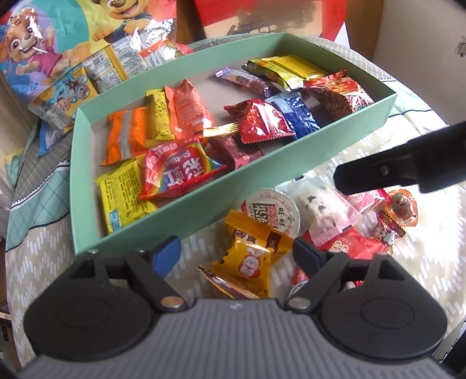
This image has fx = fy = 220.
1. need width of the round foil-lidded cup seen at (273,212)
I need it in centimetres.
4.5 centimetres
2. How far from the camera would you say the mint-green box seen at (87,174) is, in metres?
0.208 metres
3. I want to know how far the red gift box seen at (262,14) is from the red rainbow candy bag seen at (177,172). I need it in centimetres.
45.8 centimetres
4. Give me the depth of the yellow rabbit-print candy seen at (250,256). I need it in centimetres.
14.9 centimetres
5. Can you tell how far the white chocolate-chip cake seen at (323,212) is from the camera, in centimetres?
16.4 centimetres
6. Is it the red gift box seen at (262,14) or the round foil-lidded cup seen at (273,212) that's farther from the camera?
the red gift box
